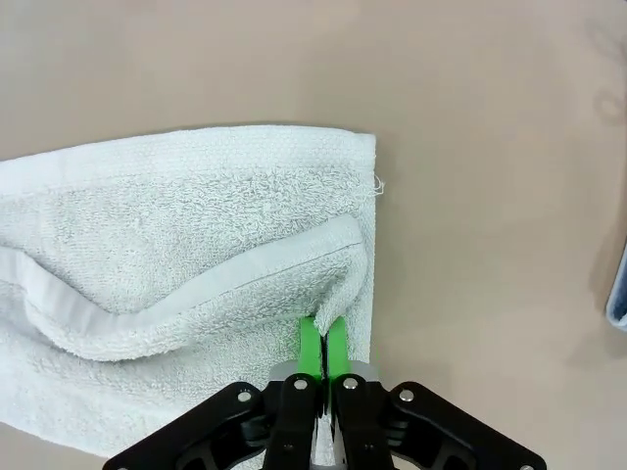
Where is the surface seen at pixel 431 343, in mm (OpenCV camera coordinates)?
(57, 49, 162)

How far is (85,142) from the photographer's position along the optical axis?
0.134m

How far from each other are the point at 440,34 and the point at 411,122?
0.141 feet

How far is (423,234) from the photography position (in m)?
0.149

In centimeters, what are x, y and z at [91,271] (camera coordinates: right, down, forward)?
(-11.1, 1.5, 15.2)

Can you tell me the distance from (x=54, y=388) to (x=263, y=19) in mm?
220

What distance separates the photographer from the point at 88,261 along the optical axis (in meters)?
0.152

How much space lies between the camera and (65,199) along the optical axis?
0.464 feet

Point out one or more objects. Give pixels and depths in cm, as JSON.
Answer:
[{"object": "towel", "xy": [176, 265], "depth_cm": 14.6}]

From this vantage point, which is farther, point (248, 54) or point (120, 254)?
point (120, 254)

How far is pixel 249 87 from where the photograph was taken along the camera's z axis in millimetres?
132

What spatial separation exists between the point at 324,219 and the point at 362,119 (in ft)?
0.142

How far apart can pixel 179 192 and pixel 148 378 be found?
0.091 metres

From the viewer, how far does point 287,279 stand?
13.3cm

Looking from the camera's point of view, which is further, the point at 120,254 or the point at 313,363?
the point at 120,254

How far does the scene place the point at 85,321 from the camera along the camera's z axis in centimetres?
14.5

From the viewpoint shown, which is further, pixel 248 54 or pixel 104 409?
pixel 104 409

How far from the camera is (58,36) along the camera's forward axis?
4.69 inches
